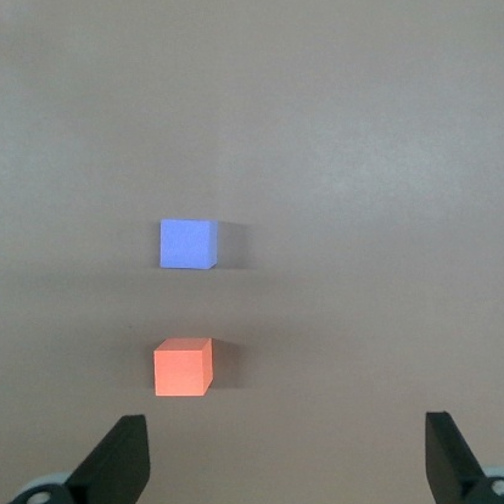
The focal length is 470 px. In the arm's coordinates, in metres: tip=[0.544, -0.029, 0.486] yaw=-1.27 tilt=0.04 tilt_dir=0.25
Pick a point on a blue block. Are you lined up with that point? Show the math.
Blue block: pixel (189, 241)
Going straight down, the gripper lands at: (306, 266)
Offset right in the picture: about -0.143 m
Offset up in the picture: about 0.039 m
Picture right, in the arm's axes = (cos(yaw), sin(yaw)) = (cos(-1.27), sin(-1.27)) = (0.296, -0.955)
Picture up, in the arm's axes = (-sin(yaw), cos(yaw)) = (0.955, 0.296)
Move = offset right * picture right + offset up * picture up = -0.143 * (0.296, -0.955) + 0.039 * (0.955, 0.296) = (-0.005, 0.148) m
Target = tip + move = (0.544, -0.029) + (-0.005, 0.148) = (0.539, 0.119) m
Distance to move = sqrt((-0.005)^2 + 0.148^2) = 0.148 m
Lined up (within 0.02 m)? 0.148 >= 0.02, so no
